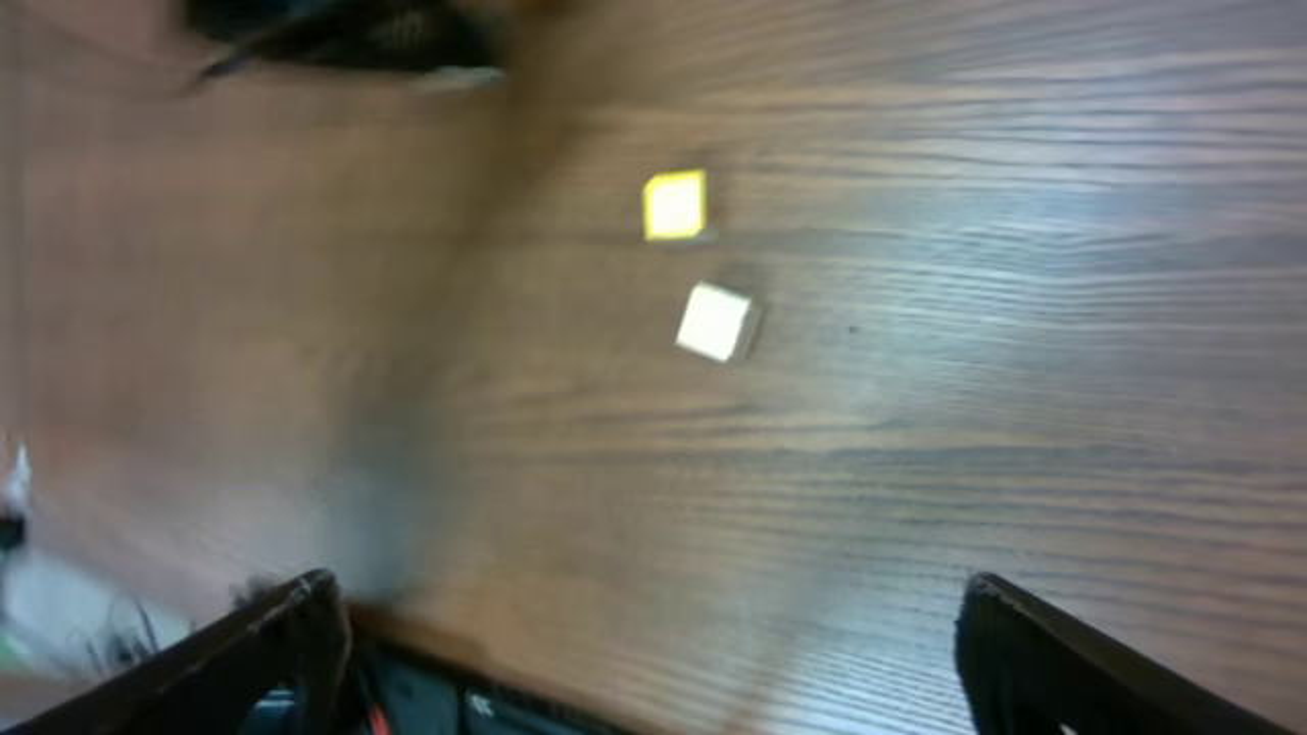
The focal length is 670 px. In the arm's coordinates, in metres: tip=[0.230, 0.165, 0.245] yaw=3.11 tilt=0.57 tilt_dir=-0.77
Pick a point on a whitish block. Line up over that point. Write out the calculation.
Whitish block: at (719, 325)
Spot straight below the gripper: (871, 409)
Offset right in the picture: about -0.069 m
Offset up in the picture: about 0.041 m
Picture right, in the arm's axes = (cos(yaw), sin(yaw)) = (cos(3.11), sin(3.11)) = (-1.000, 0.032)
Picture up, in the arm's axes = (-sin(yaw), cos(yaw)) = (-0.032, -1.000)
Move = offset right * picture right + offset up * picture up = -0.069 * (-1.000, 0.032) + 0.041 * (-0.032, -1.000) = (0.068, -0.043) m
Goal = tip + move = (0.230, 0.165) + (0.068, -0.043) = (0.298, 0.122) m
Distance to move = sqrt(0.068^2 + (-0.043)^2) = 0.080 m
Lined up before moving (within 0.02 m)? 0.080 >= 0.02, so no
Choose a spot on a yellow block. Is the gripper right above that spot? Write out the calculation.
Yellow block: at (674, 190)
Spot straight below the gripper: (871, 409)
Offset right in the picture: about -0.093 m
Offset up in the picture: about 0.108 m
Picture right, in the arm's axes = (cos(yaw), sin(yaw)) = (cos(3.11), sin(3.11)) = (-1.000, 0.032)
Picture up, in the arm's axes = (-sin(yaw), cos(yaw)) = (-0.032, -1.000)
Move = offset right * picture right + offset up * picture up = -0.093 * (-1.000, 0.032) + 0.108 * (-0.032, -1.000) = (0.090, -0.111) m
Goal = tip + move = (0.230, 0.165) + (0.090, -0.111) = (0.320, 0.054) m
Distance to move = sqrt(0.090^2 + (-0.111)^2) = 0.143 m
Lined up (within 0.02 m)? 0.143 >= 0.02, so no
